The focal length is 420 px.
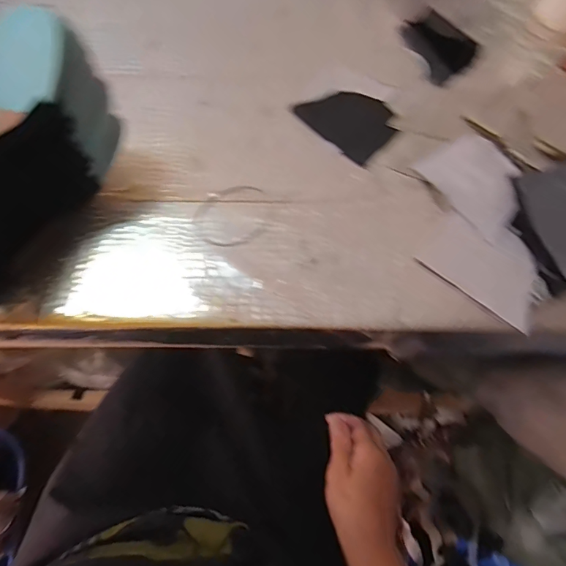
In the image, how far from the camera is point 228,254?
425mm

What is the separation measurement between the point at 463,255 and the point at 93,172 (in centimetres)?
39.0

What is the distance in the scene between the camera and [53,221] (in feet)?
1.404

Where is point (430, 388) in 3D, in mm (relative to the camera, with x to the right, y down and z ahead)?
(350, 251, 990)

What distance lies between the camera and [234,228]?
0.438m

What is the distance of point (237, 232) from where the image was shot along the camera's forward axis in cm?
43.7

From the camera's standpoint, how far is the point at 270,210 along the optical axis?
0.447 metres

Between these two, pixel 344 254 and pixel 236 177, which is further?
pixel 236 177

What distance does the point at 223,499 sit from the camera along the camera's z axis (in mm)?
445

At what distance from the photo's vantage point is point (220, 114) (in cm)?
51.9

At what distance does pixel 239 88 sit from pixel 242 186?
170 mm

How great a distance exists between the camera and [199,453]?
0.462 meters

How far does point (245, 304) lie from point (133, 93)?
12.10 inches

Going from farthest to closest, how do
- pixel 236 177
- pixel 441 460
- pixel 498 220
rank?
1. pixel 441 460
2. pixel 236 177
3. pixel 498 220

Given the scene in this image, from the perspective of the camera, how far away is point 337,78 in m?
0.538

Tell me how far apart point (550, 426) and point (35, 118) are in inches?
32.24

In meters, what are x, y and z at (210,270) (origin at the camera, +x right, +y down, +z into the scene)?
(-0.072, -0.012, 0.414)

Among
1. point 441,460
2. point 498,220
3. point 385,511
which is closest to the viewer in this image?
point 385,511

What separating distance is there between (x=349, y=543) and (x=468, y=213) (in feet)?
1.112

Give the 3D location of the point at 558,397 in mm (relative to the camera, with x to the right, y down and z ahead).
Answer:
(424, 176, 643)

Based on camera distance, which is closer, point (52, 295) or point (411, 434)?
point (52, 295)

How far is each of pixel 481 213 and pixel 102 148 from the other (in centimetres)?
39.3
